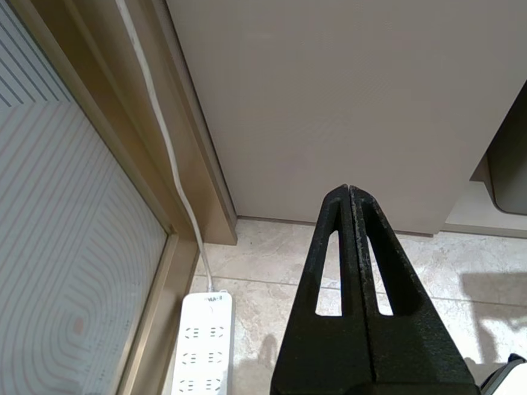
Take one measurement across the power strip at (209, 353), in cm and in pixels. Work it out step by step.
True size ≈ 9.5 cm
Edge pixels: (176, 351), (231, 355)
Size in pixels = √((231 - 176)² + (355 - 351)²) = 55 px
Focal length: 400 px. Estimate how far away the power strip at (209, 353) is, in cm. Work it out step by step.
Distance from the camera = focal length · true size / size in pixels = 400 · 9.5 / 55 = 69.1 cm
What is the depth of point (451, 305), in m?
0.740
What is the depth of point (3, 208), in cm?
34.1
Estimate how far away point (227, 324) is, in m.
0.692
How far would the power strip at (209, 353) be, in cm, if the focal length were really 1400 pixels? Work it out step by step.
Distance from the camera = focal length · true size / size in pixels = 1400 · 9.5 / 55 = 241.8 cm
